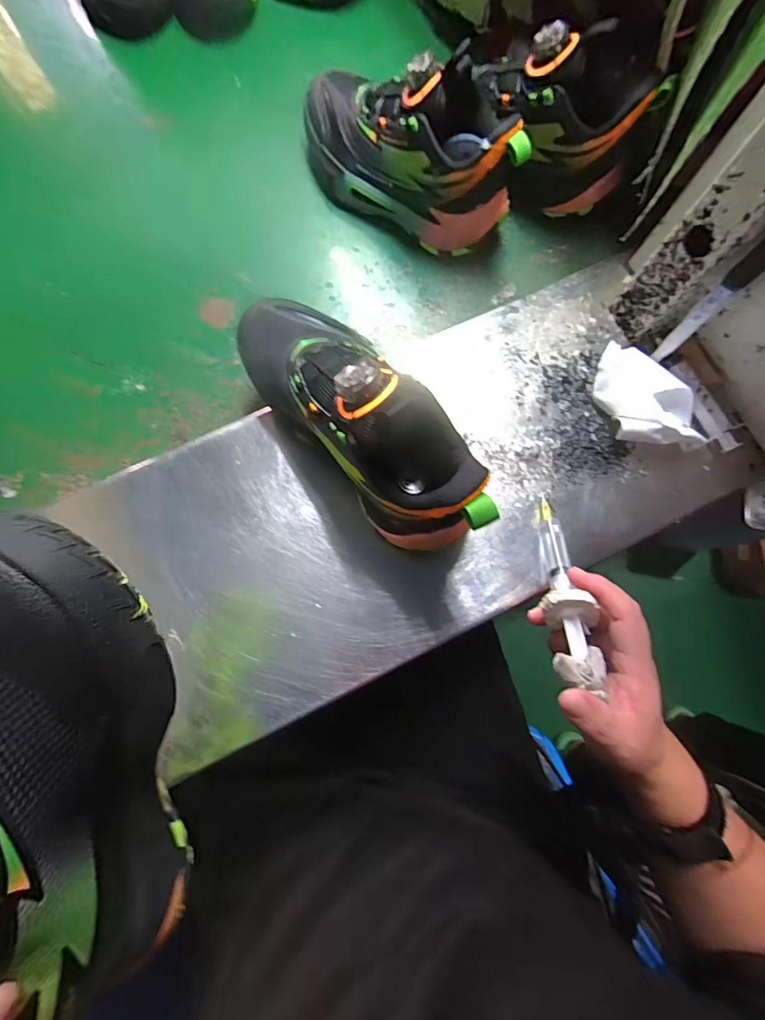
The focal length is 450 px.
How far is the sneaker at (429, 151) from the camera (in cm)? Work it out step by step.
Edge pixels: (305, 151), (528, 151)
Real span across the view ≈ 20.0 cm
Apparent span = 528 - 305 = 223 px
Distance = focal length · real span / apparent span = 450 · 20.0 / 223 = 40.4 cm
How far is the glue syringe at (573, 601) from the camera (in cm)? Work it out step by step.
Edge pixels: (546, 501), (585, 690)
Real span across the view ≈ 13.7 cm
Apparent span = √((585 - 546)² + (690 - 501)²) = 193 px
Distance = focal length · real span / apparent span = 450 · 13.7 / 193 = 31.9 cm
